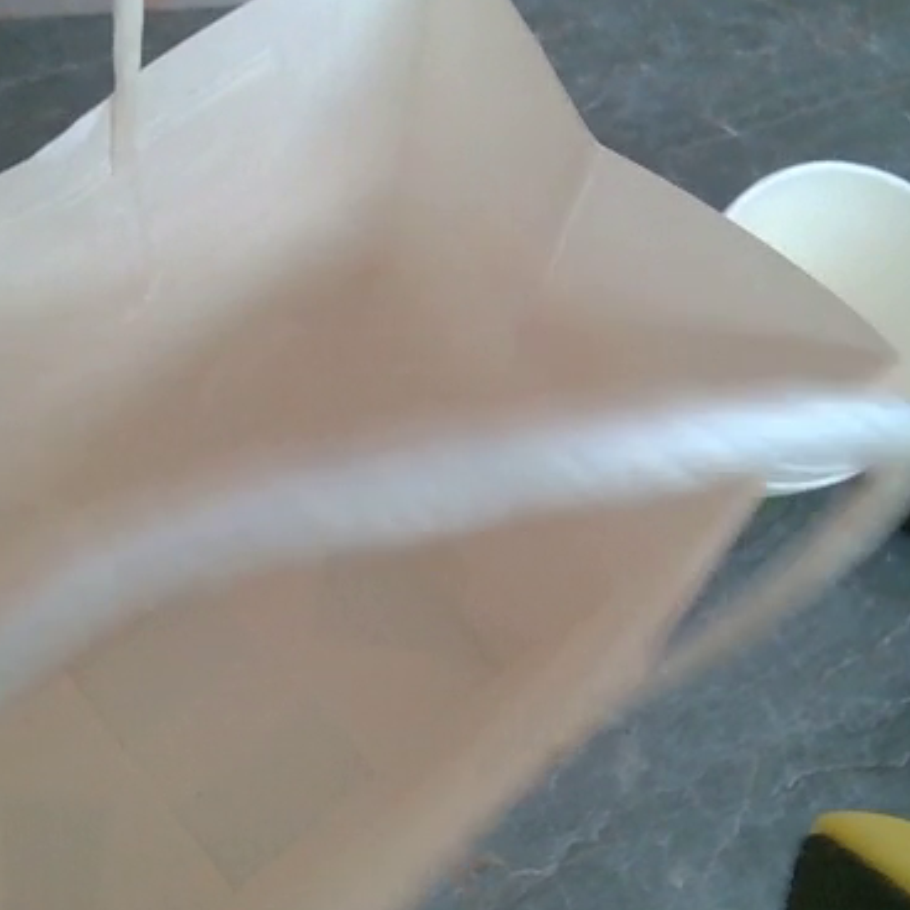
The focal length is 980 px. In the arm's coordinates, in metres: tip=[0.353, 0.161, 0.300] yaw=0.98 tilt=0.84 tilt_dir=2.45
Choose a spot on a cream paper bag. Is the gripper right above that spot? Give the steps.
Cream paper bag: at (364, 238)
Where the gripper would land: (282, 879)
Error right in the picture ≈ 0.014 m
Error up in the picture ≈ 0.143 m
Picture right, in the arm's axes = (cos(yaw), sin(yaw)) = (cos(0.98), sin(0.98)) = (0.557, 0.830)
Picture up, in the arm's axes = (-sin(yaw), cos(yaw)) = (-0.830, 0.557)
Move = error right × picture right + error up × picture up = 0.014 × (0.557, 0.830) + 0.143 × (-0.830, 0.557) = (-0.111, 0.091) m
New position = tip + move = (0.353, 0.161) + (-0.111, 0.091) = (0.242, 0.252) m
Distance to move = √((-0.111)² + 0.091²) = 0.144 m
Lined up (within 0.02 m)? 0.144 ≥ 0.02, so no
